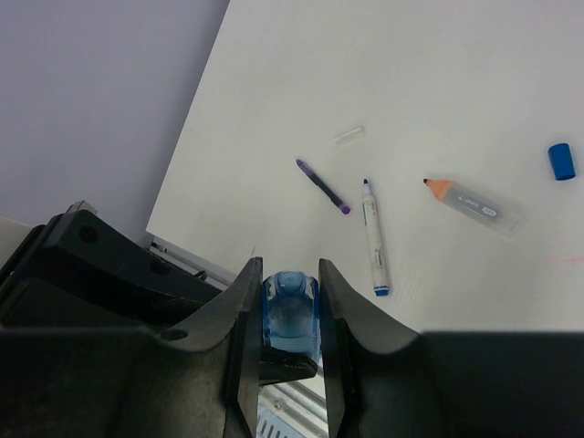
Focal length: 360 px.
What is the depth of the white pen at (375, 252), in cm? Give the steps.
Real size ≈ 13.6 cm
Endpoints: (365, 179), (382, 294)
Size in pixels = sqrt((382 - 365)^2 + (294 - 179)^2) = 116 px
Distance = focal length * real size / size in pixels = 360 * 13.6 / 116 = 42.2 cm
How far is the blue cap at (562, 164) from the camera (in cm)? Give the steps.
Real size ≈ 3.2 cm
Endpoints: (557, 145), (566, 179)
Size in pixels = sqrt((566 - 557)^2 + (179 - 145)^2) = 35 px
Distance = focal length * real size / size in pixels = 360 * 3.2 / 35 = 32.9 cm
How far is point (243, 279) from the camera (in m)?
0.12
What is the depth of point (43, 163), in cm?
55.2
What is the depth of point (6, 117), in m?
0.51
